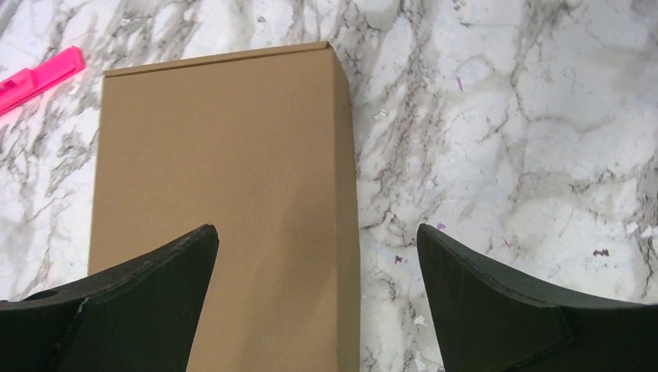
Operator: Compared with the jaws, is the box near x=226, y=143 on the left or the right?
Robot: Left, I think.
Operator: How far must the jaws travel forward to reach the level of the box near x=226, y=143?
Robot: 8.8 centimeters.
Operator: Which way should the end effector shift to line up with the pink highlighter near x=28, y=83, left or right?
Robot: The pink highlighter near x=28, y=83? left.
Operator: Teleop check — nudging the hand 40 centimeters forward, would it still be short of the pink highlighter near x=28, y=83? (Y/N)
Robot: N
